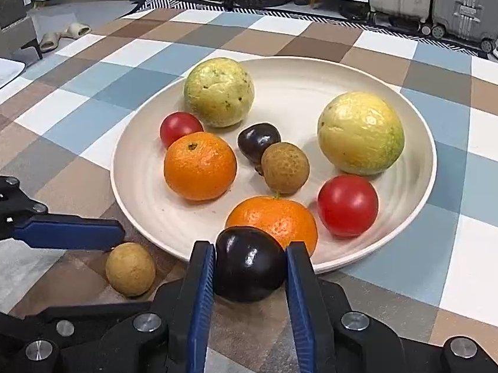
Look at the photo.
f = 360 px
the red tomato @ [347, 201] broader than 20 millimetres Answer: yep
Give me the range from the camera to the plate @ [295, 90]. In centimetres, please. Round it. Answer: Close to 28 centimetres.
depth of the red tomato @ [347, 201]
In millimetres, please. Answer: It's 167 millimetres away.
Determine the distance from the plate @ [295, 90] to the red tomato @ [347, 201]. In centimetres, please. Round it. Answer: Just about 14 centimetres.
